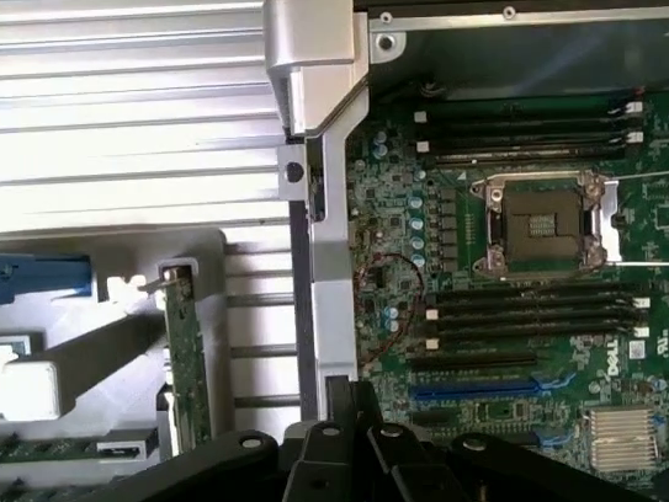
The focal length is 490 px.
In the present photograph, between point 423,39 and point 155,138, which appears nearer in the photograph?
point 423,39

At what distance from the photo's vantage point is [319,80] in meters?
0.20

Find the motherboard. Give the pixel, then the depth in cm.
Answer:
[387, 204], 35.1 cm

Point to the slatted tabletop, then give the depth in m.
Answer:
(80,106), 0.361 m

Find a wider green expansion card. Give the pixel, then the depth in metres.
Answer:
(189, 364), 0.311 metres

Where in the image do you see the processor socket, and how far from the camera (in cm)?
(537, 219), 35.4 cm

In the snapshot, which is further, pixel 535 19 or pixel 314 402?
pixel 314 402

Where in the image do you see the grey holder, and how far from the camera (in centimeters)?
(93, 351), 27.0 centimeters

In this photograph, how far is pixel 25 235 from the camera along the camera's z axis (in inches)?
14.14

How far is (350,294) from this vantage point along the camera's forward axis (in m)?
0.20

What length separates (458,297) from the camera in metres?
0.35

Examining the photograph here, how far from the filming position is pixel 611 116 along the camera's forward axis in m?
0.35

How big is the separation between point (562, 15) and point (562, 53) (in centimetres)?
7.2

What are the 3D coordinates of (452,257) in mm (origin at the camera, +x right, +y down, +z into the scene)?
(84, 5, 349)

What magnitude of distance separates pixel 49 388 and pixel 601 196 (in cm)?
36.3

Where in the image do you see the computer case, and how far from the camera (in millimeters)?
[316, 44], 198 millimeters

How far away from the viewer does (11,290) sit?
0.23m

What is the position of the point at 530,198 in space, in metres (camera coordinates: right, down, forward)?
(0.140, -0.037, 0.353)

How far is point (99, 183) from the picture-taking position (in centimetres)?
36.3

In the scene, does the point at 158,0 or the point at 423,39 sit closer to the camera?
the point at 423,39

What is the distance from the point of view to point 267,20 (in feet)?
0.66

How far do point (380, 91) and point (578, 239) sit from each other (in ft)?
0.59

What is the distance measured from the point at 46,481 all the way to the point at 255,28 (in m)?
0.38
